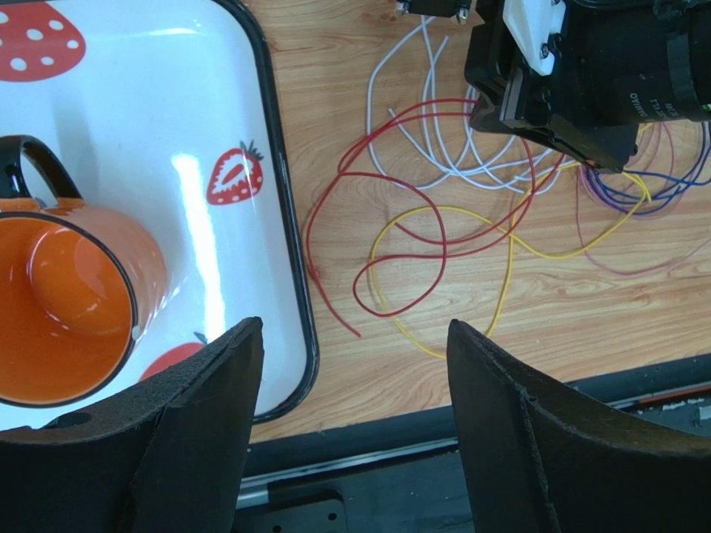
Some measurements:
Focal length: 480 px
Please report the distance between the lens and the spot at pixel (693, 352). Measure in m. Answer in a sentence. I'd estimate 0.393m.
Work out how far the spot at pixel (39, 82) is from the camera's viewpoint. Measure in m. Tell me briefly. Estimated at 0.267m.
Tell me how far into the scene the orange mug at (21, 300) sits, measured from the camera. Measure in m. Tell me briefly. Depth: 0.266m.
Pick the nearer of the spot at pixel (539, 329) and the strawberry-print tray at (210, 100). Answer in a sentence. The strawberry-print tray at (210, 100) is closer to the camera.
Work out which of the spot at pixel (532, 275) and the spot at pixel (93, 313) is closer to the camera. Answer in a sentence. The closer one is the spot at pixel (93, 313).
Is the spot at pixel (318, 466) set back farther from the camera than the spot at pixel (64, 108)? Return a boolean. true
